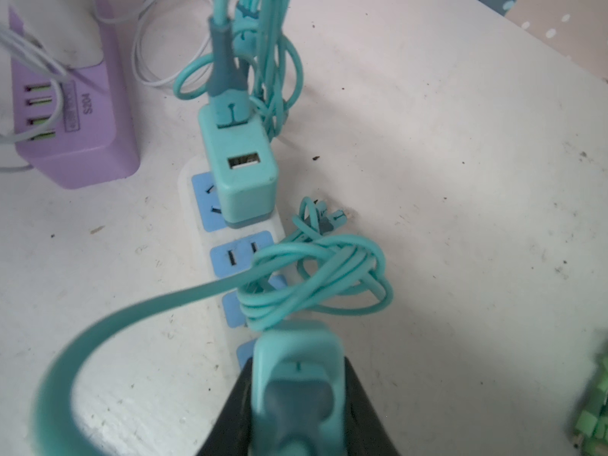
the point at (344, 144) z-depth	195 mm
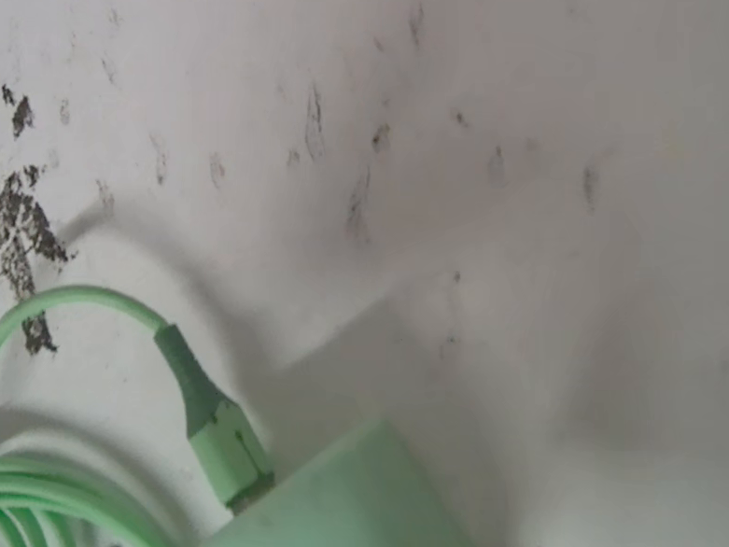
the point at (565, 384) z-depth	119 mm
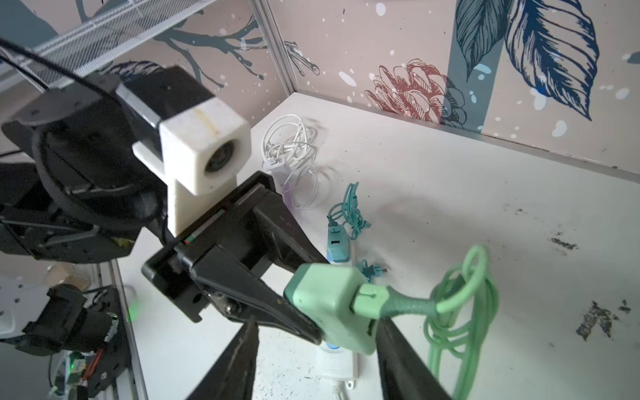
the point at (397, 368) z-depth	74 mm
